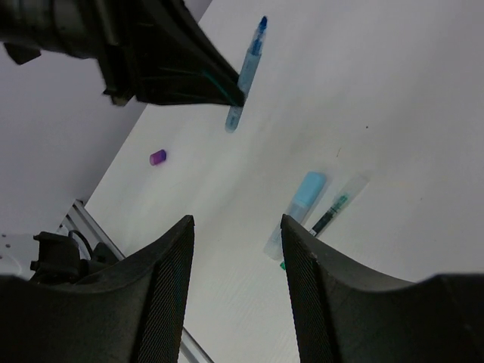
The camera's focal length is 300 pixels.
To be level with the thin blue pen at (254, 52), the gripper must still advance twelve centimetres.
The side of the gripper that the thin blue pen at (254, 52) is on is the right.
